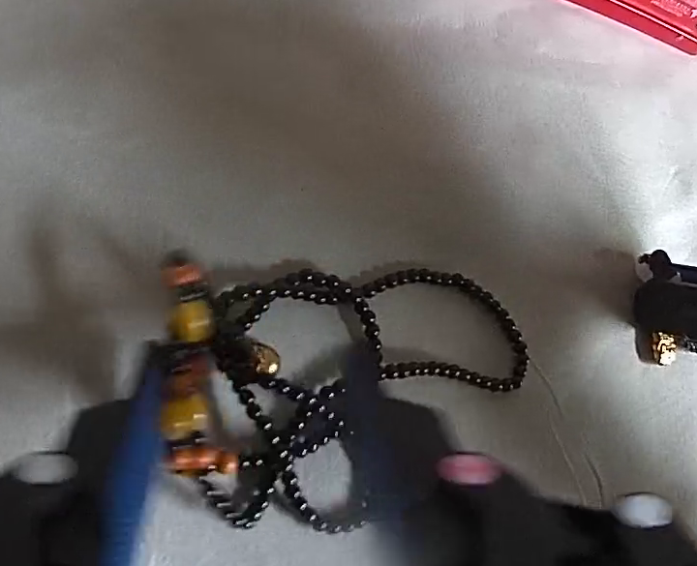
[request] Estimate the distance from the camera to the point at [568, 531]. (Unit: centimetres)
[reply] 7.6 cm
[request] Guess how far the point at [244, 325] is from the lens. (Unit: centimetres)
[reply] 14.5 cm
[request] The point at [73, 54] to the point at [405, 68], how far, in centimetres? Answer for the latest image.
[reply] 10.9 cm
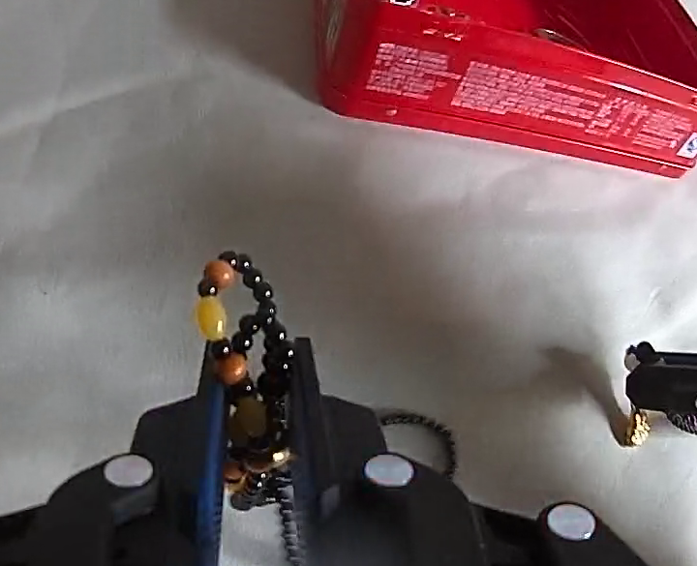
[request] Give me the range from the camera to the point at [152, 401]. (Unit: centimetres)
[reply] 18.9 cm
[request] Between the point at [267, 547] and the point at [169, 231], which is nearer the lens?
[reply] the point at [267, 547]
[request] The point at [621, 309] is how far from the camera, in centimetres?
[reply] 26.6 cm
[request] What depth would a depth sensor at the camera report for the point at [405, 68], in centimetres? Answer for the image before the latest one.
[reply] 19.3 cm
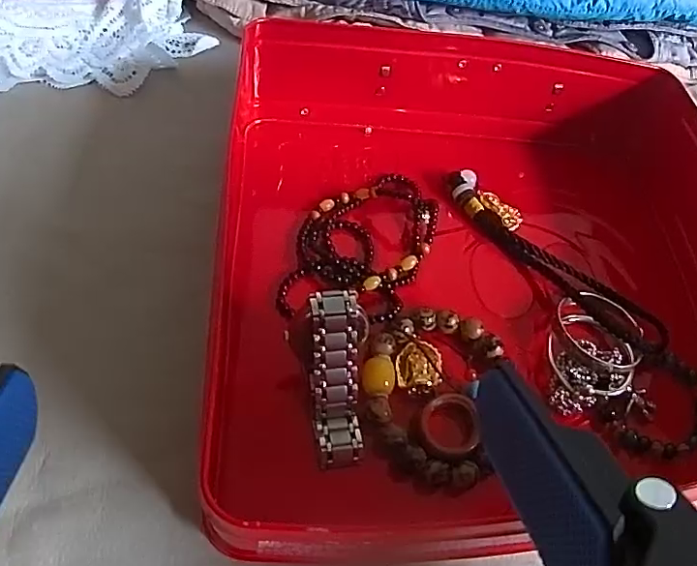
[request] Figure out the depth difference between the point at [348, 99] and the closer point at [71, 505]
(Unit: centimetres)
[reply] 11.9 cm
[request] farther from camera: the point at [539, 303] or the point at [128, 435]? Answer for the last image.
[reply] the point at [539, 303]
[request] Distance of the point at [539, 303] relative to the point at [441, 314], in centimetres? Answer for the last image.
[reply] 5.6 cm
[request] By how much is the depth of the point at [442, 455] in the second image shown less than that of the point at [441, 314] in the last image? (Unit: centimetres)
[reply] 4.6 cm
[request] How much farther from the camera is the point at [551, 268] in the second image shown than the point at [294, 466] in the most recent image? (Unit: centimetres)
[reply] 5.1 cm
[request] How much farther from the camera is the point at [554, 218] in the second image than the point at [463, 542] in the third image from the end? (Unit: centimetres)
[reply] 20.8 cm
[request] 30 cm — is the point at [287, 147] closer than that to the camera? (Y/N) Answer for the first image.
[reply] Y
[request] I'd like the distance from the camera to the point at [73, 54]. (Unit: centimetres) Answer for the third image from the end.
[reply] 15.1 cm
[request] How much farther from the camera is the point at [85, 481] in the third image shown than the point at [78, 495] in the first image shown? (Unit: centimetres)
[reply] 12.2 cm
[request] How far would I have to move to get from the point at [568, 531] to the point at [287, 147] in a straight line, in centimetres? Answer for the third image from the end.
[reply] 12.7 cm
